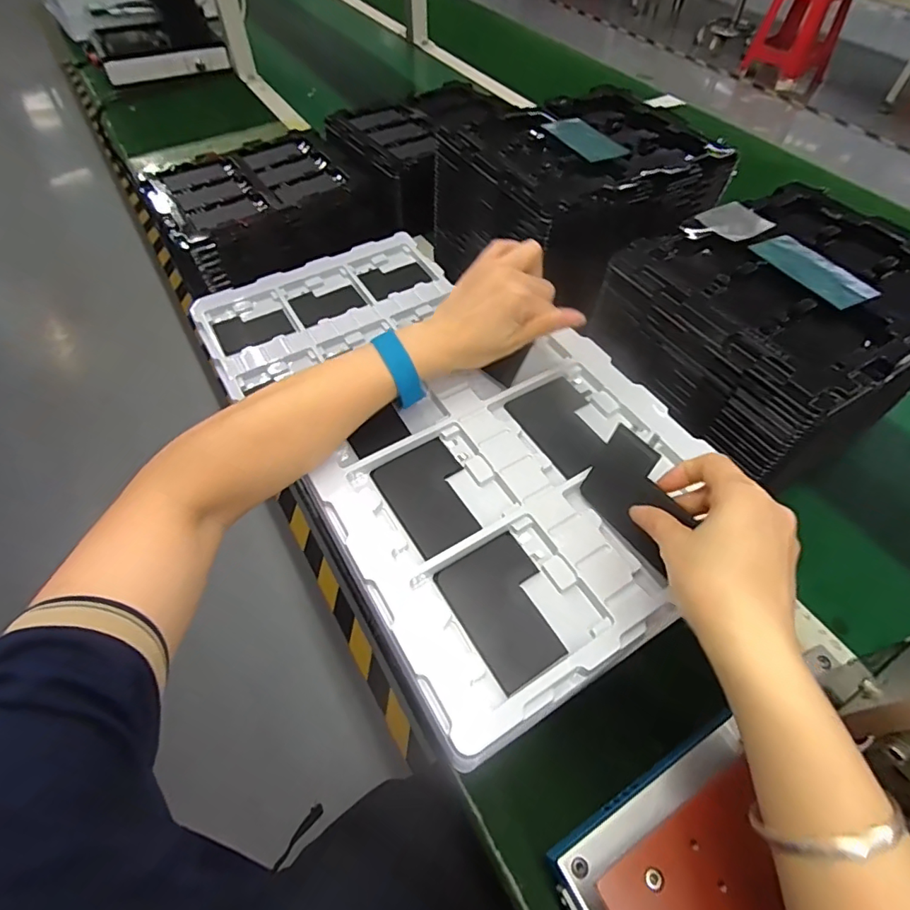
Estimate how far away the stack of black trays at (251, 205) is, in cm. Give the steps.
Endpoints: (167, 249), (374, 181)
Physical size ≈ 31.7 cm
Size in the image = sqrt((374 - 167)^2 + (249 - 181)^2) = 218 px
Focal length ≈ 500 px
Depth = focal length * physical size / size in the image = 500 * 31.7 / 218 = 72.7 cm
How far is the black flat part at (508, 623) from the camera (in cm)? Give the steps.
Endpoints: (467, 554), (543, 672)
Physical size ≈ 9.3 cm
Size in the image = sqrt((543 - 467)^2 + (672 - 554)^2) = 140 px
Depth = focal length * physical size / size in the image = 500 * 9.3 / 140 = 33.2 cm
